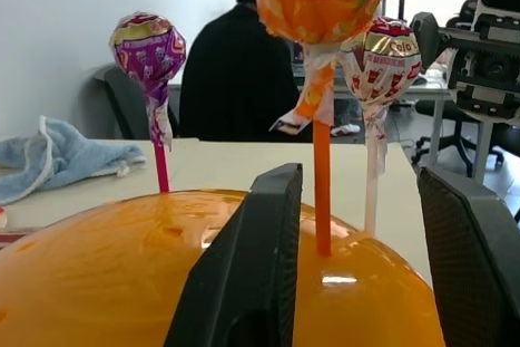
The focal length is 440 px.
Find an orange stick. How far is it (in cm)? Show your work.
Location: (322, 131)
Edges: (321, 123), (321, 254)
Apparent size = 254 - 123 = 131 px
Real size: about 3.9 cm
Distance = focal length * real size / apparent size = 440 * 3.9 / 131 = 13.1 cm
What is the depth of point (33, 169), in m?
0.698
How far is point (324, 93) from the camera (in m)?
0.124
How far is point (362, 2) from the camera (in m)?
0.111
